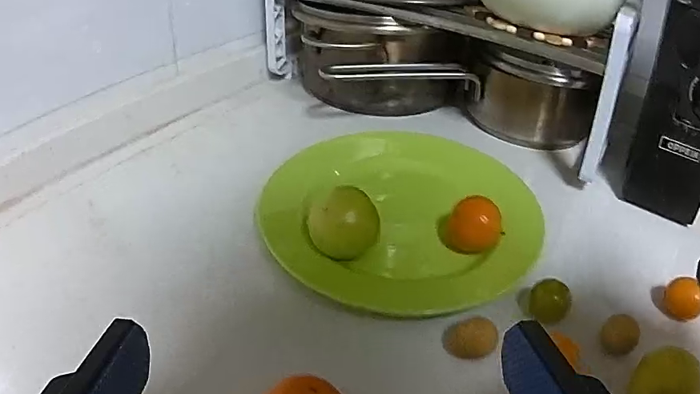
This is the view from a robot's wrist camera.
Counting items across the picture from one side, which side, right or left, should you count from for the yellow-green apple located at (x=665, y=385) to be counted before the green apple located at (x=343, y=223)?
Right.
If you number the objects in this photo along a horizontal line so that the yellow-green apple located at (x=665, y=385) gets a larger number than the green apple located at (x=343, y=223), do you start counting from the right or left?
Left.
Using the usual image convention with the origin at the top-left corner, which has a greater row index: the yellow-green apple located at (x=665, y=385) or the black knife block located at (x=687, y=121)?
The yellow-green apple.
